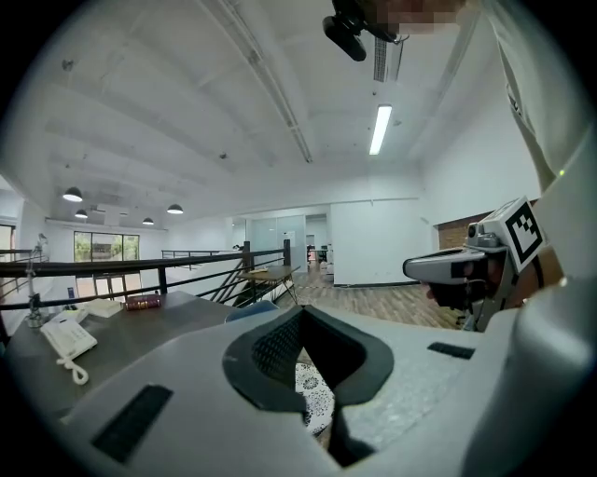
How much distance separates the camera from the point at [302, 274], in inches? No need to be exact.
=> The point at [302, 274] sits about 202 in away.
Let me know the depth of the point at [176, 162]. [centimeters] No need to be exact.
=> The camera is 311 cm from the point at [176, 162].
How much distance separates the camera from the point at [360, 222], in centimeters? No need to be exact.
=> It's 338 cm away.
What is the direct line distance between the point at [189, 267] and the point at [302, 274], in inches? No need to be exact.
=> I get 188 in.
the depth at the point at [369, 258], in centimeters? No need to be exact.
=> Depth: 330 cm.
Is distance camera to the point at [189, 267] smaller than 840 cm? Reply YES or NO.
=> YES
